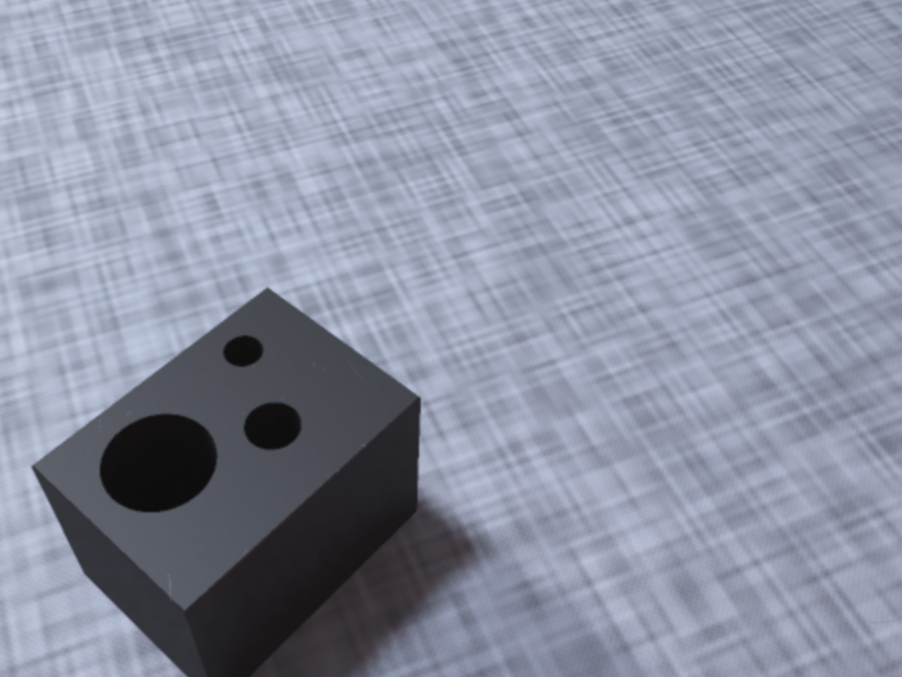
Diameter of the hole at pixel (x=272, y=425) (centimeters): 1.7
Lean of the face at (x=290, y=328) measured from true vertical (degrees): 90
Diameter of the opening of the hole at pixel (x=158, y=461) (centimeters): 3.3
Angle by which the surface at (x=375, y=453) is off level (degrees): 90
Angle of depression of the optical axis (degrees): 51
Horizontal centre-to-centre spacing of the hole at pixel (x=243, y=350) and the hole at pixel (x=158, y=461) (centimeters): 4.5
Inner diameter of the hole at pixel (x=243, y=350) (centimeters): 1.2
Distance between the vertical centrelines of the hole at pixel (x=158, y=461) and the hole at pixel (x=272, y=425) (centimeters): 3.3
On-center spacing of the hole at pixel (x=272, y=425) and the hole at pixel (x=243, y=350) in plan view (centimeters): 3.0
